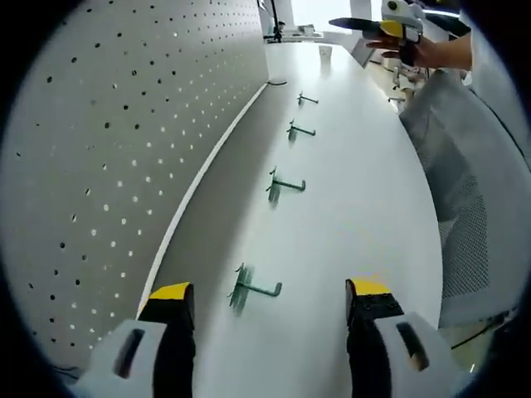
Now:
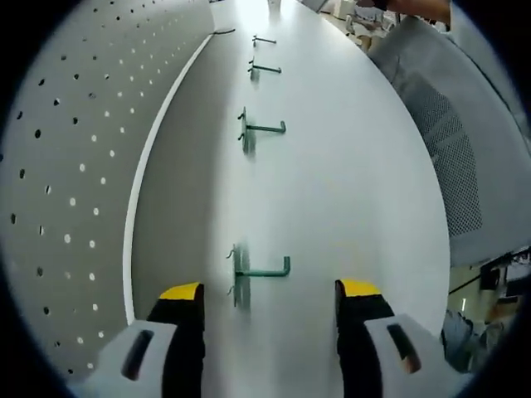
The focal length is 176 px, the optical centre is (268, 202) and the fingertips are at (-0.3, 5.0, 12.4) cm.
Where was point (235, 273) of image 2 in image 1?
[236, 283]
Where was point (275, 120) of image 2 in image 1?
[299, 178]
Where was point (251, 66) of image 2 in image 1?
[290, 127]
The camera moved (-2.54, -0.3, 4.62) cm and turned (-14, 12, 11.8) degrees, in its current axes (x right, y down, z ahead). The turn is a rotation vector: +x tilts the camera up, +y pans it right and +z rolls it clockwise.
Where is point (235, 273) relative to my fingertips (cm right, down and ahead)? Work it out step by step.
Match in image 1: (236, 283)
Lens distortion: too large to triangulate
Depth by eye: about 12.2 cm
Right of the camera: about -2.4 cm
Down from the camera: about 5.3 cm
From the fingertips = (right, down, depth) - fingertips = (-2.4, 5.3, 12.2) - (-0.3, 5.0, 12.4) = (-2.1, 0.3, -0.2) cm
Between the fingers? maybe
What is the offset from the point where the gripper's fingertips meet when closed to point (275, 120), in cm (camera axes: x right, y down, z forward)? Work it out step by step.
Match in image 1: (299, 178)
Lens distortion: small
With the camera's turn undone = (299, 178) rotated by (14, -12, -11.8) degrees = (252, 130)
Shift in x = 252 - 275 = -23 px
Pixels from centre = 252 - 268 = -16 px
Depth = (focal length * move right - pixels from centre * move ahead) / shift = (176 * (-2.54) - (-16) * 4.62) / (-23) = (-447.04 - (-73.92)) / (-23) = -373.12 / (-23) = 16.2 cm
Right of the camera: about 0.8 cm
Down from the camera: about -8.2 cm
From the fingertips = (right, down, depth) - fingertips = (0.8, -8.2, 16.2) - (-0.3, 5.0, 12.4) = (1.1, -13.2, 3.8) cm
Between the fingers? no
